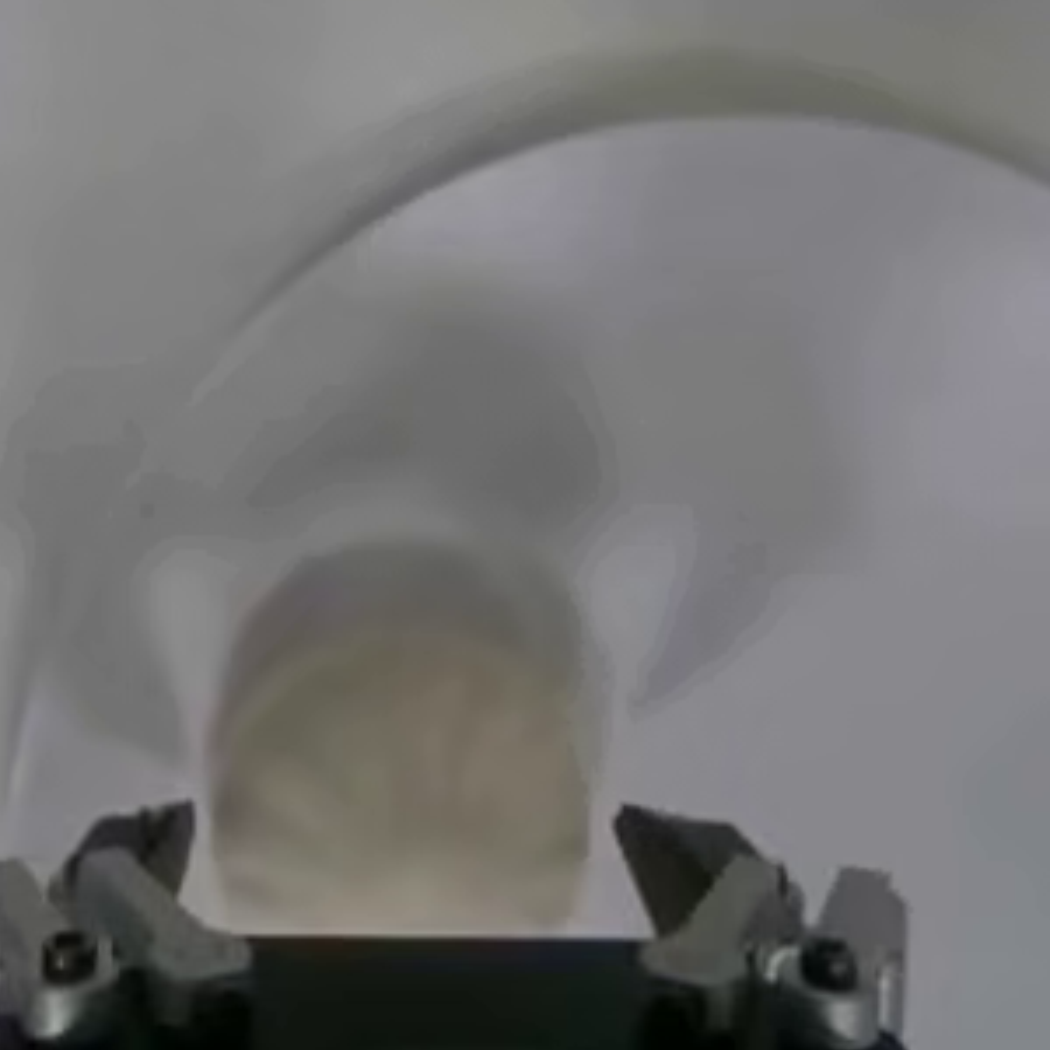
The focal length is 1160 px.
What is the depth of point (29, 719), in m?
0.240
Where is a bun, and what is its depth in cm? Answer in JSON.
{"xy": [397, 750], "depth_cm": 23.9}
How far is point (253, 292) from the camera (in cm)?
25.7
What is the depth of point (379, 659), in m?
0.244
